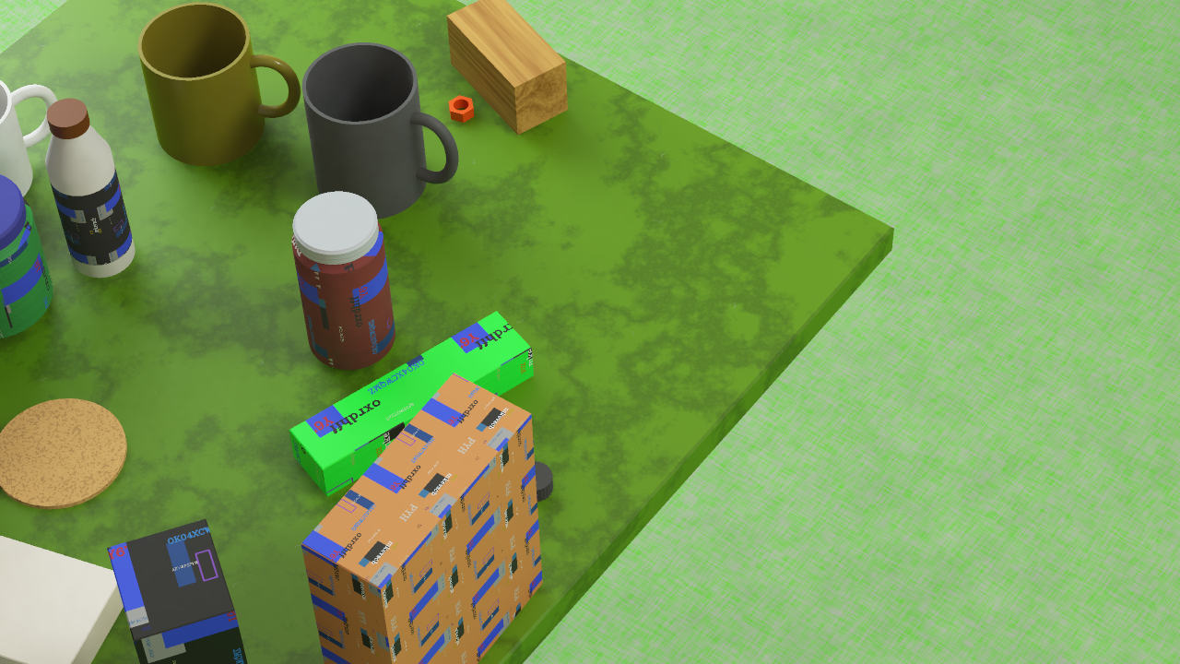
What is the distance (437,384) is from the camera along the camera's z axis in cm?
186.8

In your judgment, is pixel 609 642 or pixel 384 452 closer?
pixel 384 452

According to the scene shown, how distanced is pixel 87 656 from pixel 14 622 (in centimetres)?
5.5

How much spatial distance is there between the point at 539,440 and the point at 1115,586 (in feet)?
3.242

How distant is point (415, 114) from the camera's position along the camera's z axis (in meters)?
1.960

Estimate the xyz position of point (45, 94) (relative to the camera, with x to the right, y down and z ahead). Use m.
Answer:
(-0.435, -0.190, 2.025)

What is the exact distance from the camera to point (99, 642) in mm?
1766

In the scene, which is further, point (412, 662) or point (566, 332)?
point (566, 332)

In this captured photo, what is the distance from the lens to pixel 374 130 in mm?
1943

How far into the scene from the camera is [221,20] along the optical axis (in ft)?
6.718

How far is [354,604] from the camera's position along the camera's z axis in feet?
5.237

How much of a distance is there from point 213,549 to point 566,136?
612 mm

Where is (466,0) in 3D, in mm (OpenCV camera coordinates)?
(-158, -423, 3234)

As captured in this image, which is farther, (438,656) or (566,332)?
(566,332)

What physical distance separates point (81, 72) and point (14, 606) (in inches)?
21.81

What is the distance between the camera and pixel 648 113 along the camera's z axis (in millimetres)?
2087

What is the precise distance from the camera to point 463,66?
210.8 cm

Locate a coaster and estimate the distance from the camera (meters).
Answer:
[61,453], 1.874 meters

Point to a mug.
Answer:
(214, 101)
